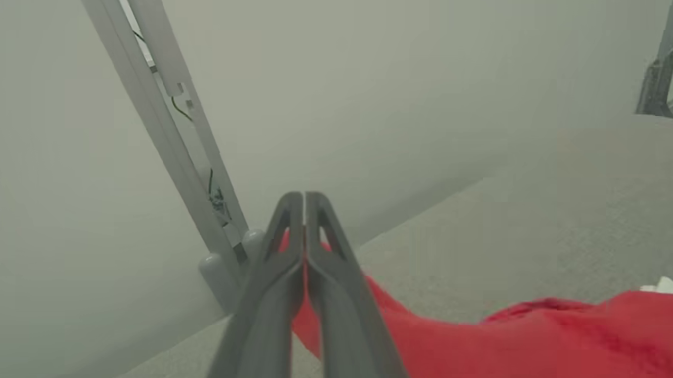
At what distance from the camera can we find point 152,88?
383mm

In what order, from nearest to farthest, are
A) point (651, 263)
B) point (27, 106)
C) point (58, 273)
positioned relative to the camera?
1. point (651, 263)
2. point (27, 106)
3. point (58, 273)

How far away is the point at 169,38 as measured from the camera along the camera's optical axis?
366 millimetres

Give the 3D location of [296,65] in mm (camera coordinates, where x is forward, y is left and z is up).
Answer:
(448, 49, 150)

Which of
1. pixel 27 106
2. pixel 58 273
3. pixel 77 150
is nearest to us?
pixel 27 106

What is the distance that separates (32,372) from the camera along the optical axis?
48.9cm

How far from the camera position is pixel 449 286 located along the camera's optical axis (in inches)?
12.28

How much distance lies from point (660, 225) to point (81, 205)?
0.568m

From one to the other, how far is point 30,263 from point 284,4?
42.2cm

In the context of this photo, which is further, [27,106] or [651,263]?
[27,106]

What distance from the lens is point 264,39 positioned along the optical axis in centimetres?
41.5

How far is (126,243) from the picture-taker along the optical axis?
45.2cm

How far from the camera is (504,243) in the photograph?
341mm

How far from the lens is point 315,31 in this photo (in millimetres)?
439

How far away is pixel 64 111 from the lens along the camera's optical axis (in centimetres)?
35.0

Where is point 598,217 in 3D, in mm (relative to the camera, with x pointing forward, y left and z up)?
(348, -233, -25)

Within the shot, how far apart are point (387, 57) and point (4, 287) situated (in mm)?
556

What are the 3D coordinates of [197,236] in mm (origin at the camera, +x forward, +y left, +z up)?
(490, 184, -62)

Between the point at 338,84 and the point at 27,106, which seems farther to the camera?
the point at 338,84

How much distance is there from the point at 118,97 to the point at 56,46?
7.0cm

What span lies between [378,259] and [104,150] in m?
0.308

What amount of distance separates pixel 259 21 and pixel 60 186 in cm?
28.3

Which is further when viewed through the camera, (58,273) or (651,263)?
(58,273)
